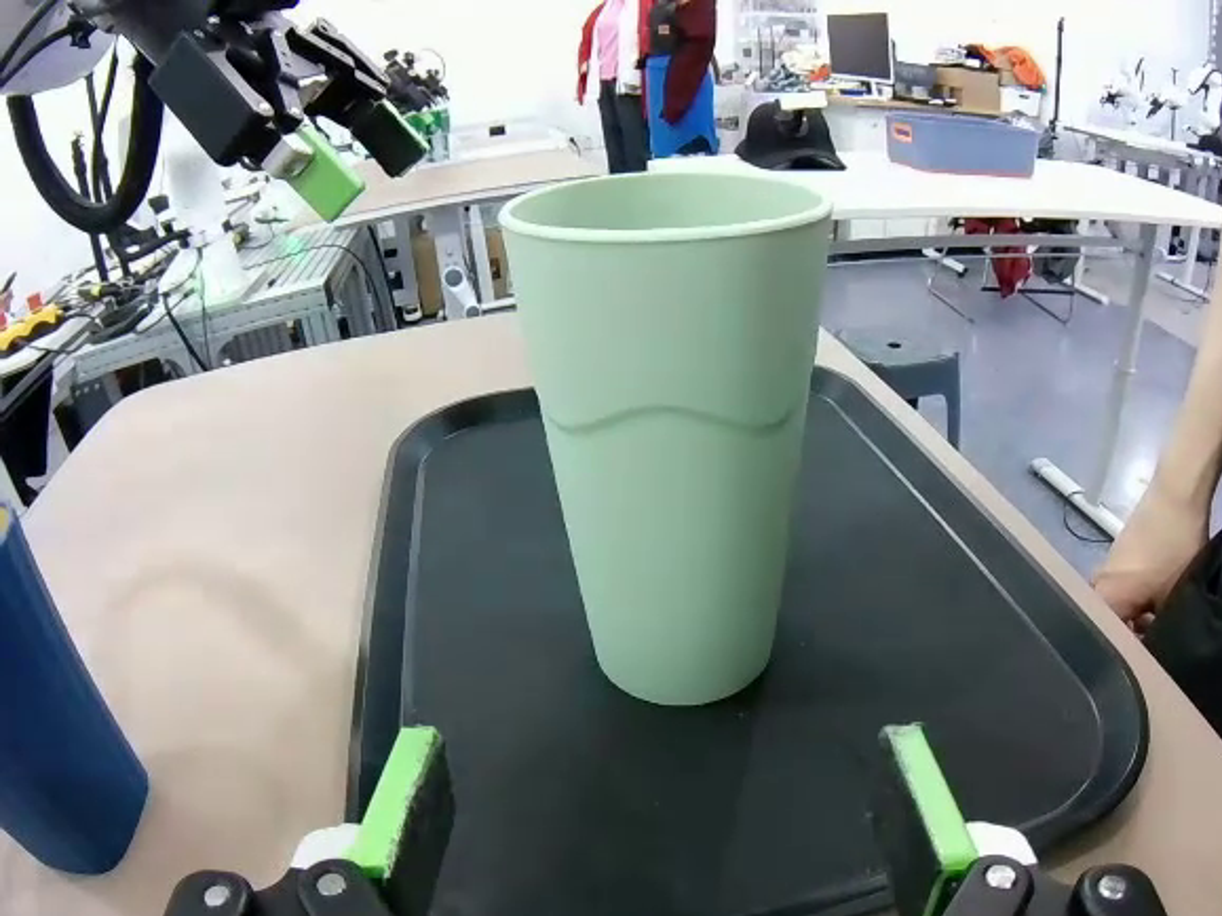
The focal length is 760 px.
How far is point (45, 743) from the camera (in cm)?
16.8
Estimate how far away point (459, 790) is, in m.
0.227
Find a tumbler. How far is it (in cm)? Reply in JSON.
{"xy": [678, 431], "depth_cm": 18.8}
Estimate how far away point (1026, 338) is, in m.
2.826
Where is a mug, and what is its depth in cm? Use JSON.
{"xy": [53, 716], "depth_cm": 17.2}
